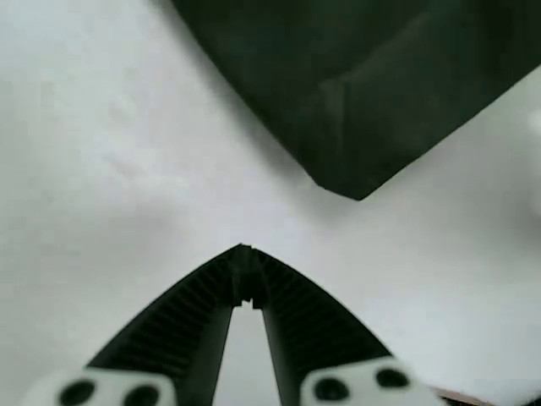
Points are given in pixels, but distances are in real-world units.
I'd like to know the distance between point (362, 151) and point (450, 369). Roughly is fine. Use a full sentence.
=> The real-world distance between point (362, 151) and point (450, 369) is approximately 14 centimetres.
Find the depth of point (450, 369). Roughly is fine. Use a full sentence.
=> Relative to the camera, point (450, 369) sits at a depth of 21 centimetres.
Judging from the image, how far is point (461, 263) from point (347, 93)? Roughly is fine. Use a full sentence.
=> As the crow flies, point (461, 263) to point (347, 93) is 10 centimetres.
